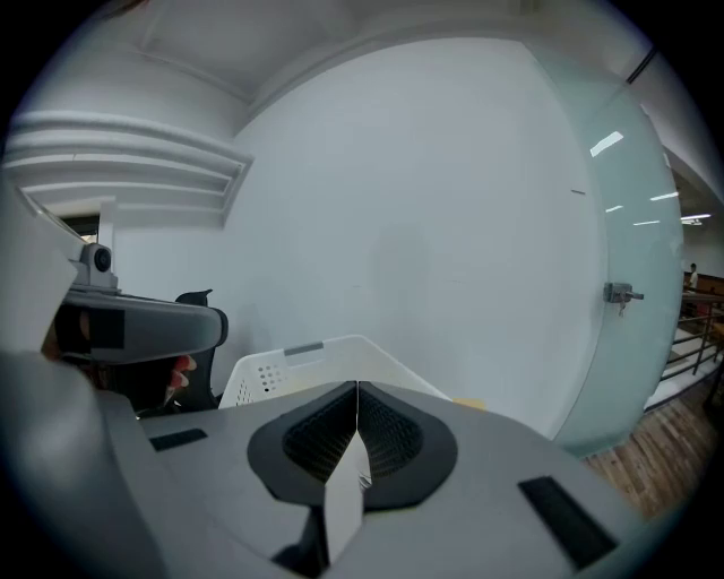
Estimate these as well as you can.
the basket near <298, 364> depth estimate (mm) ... 318
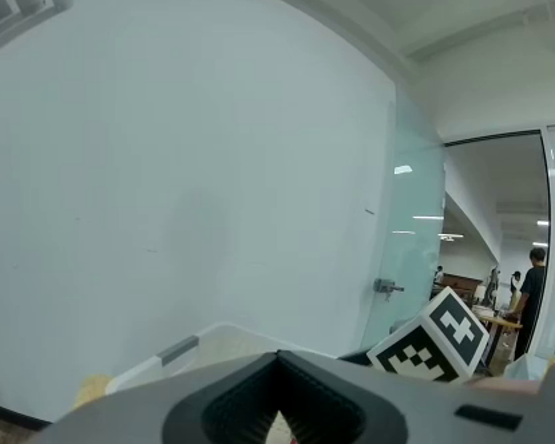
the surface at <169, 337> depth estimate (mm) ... 642
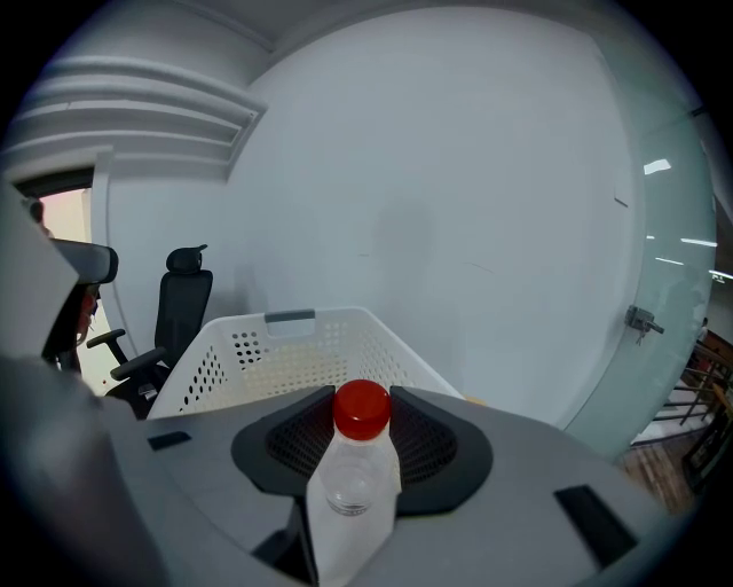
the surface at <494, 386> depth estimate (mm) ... 611
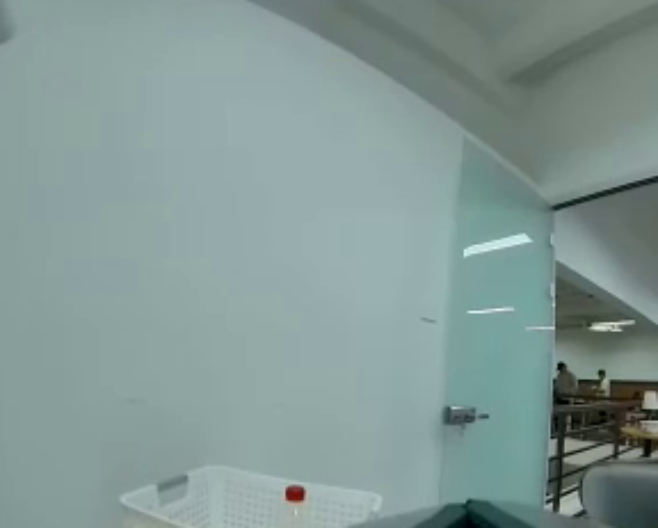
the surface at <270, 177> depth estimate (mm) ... 1291
